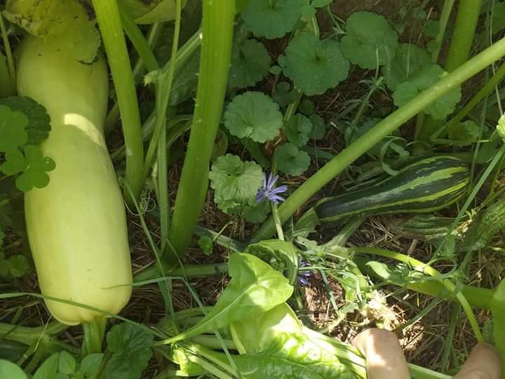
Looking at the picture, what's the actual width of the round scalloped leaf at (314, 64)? 63 millimetres or so.
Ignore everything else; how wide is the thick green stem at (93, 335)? Probably around 18 millimetres.
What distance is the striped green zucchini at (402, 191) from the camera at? Around 876 millimetres.
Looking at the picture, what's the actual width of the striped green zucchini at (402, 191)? Somewhere near 43 millimetres.
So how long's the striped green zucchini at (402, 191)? It measures roughly 155 millimetres.
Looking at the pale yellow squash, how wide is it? 82 millimetres or so.
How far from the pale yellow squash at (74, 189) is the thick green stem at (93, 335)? Looks like 136 millimetres.
